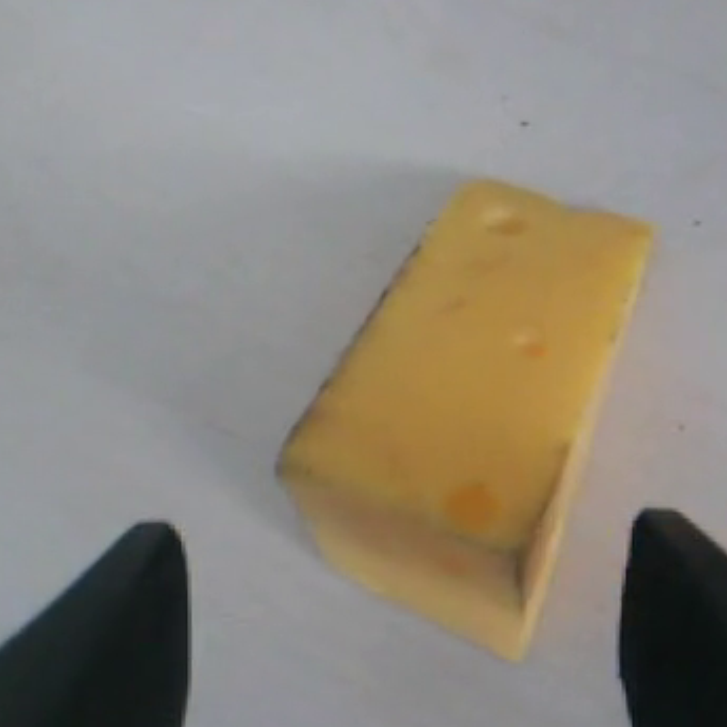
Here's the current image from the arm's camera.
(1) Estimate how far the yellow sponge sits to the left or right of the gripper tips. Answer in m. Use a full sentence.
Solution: Measured left/right from the fingertips, the yellow sponge sits 0.009 metres to the right.
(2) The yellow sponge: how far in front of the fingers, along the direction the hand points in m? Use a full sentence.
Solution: Projected onto the approach axis, the distance from the fingertips to the yellow sponge comes to 0.017 metres.
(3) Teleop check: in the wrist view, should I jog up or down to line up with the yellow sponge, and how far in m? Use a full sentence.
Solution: The TCP, moving up or down in the tool frame to center on the yellow sponge, needs to go 0.015 metres up.
